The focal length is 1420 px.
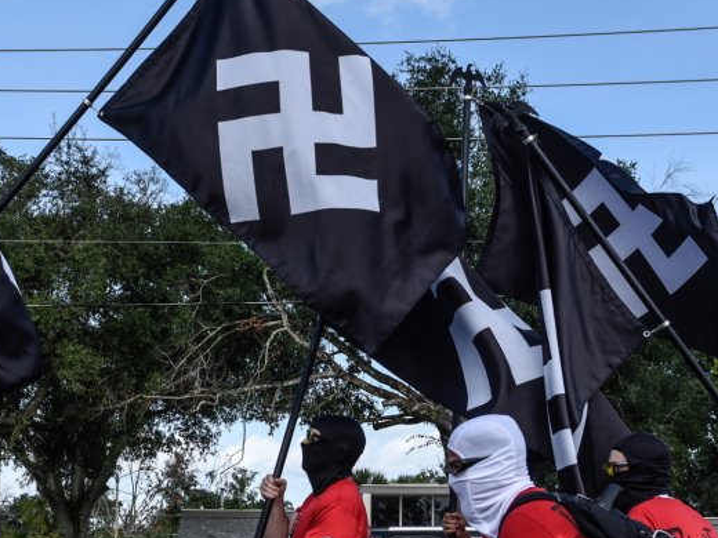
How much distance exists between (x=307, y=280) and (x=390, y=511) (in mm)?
25571

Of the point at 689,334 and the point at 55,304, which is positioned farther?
the point at 55,304

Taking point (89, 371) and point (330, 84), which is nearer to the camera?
point (330, 84)

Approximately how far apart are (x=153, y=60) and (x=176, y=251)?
70.1ft

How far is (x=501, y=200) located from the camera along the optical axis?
664 centimetres

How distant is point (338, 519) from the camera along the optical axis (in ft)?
18.8

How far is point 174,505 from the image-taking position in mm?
46022

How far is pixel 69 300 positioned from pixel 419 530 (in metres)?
10.0

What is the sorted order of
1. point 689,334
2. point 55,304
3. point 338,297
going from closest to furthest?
point 338,297
point 689,334
point 55,304

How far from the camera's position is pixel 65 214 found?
2715 centimetres

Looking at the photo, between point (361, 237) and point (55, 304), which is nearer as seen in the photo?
point (361, 237)

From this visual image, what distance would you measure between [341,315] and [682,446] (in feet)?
85.6

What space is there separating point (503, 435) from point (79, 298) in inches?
854

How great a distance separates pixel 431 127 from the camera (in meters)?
6.18

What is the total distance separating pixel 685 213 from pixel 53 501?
1046 inches

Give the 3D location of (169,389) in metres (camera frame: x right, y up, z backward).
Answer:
(-3.45, -2.19, -25.57)

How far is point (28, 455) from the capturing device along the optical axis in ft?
101

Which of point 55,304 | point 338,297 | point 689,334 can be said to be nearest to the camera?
point 338,297

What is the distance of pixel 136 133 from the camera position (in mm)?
5951

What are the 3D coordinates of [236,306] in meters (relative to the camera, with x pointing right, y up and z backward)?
(-2.30, -0.71, -26.63)

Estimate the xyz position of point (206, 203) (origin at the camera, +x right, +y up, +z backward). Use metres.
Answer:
(-0.64, 0.28, -5.97)

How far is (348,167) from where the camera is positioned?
6037 mm

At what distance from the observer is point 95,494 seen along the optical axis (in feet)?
103
